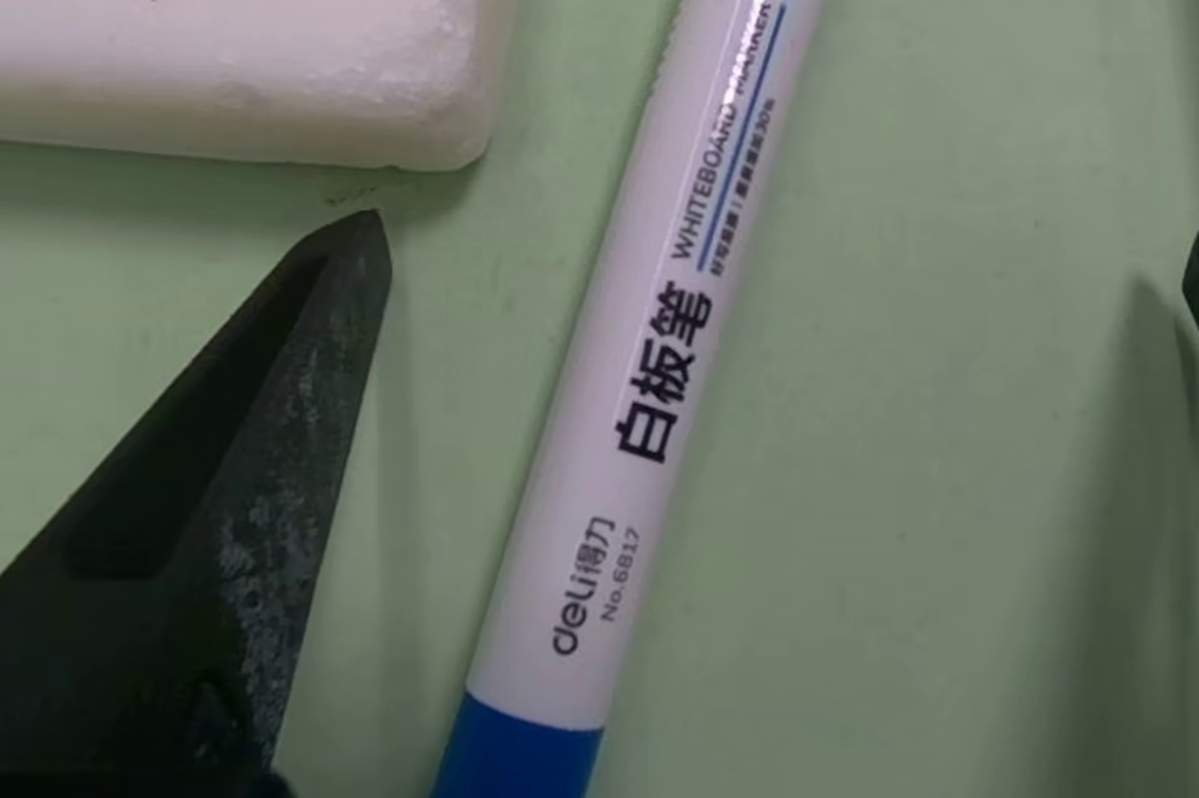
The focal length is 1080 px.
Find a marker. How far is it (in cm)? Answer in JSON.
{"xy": [508, 792], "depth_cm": 10.6}
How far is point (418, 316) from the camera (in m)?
0.127
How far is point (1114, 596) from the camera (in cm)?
12.6
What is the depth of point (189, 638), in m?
0.072
